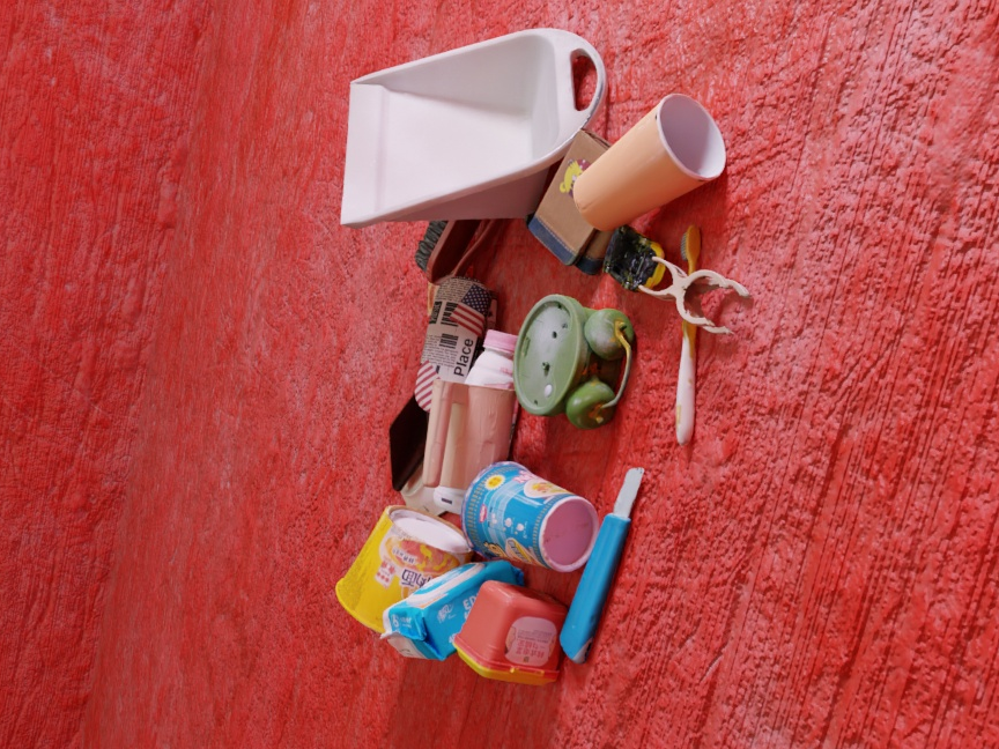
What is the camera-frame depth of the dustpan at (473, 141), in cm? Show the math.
Opposite edges: (349, 94), (605, 94)
Actual size across the line of sight ≈ 26.6 cm
Size in pixels = 605 − 349 = 256 px
Focal length ≈ 1060 px
Depth = focal length × actual size ÷ size in pixels = 1060 × 26.6 ÷ 256 = 110.1 cm
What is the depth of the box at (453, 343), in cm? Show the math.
Opposite edges: (454, 276), (428, 411)
Actual size across the line of sight ≈ 15.4 cm
Size in pixels = √((454 − 428)² + (411 − 276)²) = 137 px
Depth = focal length × actual size ÷ size in pixels = 1060 × 15.4 ÷ 137 = 119.2 cm
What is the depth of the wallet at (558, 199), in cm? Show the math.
Opposite edges: (585, 129), (585, 273)
Actual size across the line of sight ≈ 13.8 cm
Size in pixels = 273 − 129 = 144 px
Depth = focal length × actual size ÷ size in pixels = 1060 × 13.8 ÷ 144 = 101.6 cm
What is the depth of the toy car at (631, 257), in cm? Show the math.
Opposite edges: (629, 226), (629, 291)
Actual size across the line of sight ≈ 5.9 cm
Size in pixels = 291 − 226 = 65 px
Depth = focal length × actual size ÷ size in pixels = 1060 × 5.9 ÷ 65 = 96.2 cm
